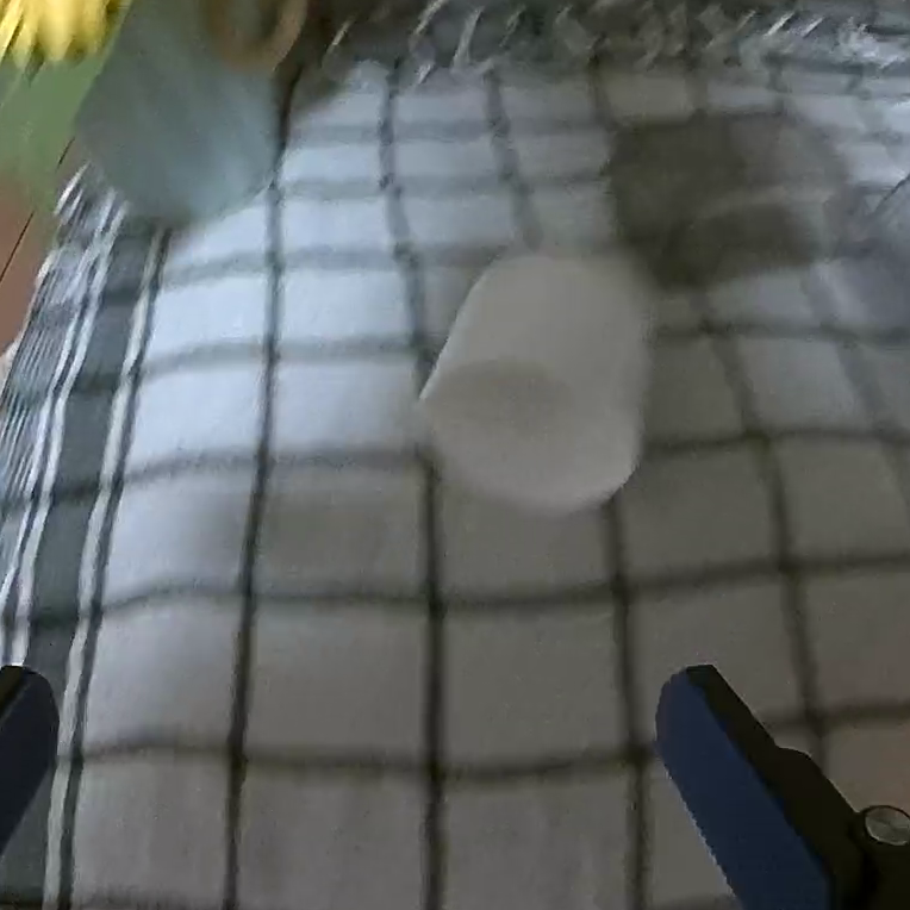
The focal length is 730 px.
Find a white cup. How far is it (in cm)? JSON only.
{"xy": [544, 382], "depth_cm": 19.6}
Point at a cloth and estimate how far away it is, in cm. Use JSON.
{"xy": [366, 728], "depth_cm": 21.2}
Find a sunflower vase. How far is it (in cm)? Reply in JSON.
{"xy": [175, 61], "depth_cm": 26.8}
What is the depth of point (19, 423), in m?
0.302
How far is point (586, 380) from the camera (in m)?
0.191
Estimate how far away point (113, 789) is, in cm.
21.2
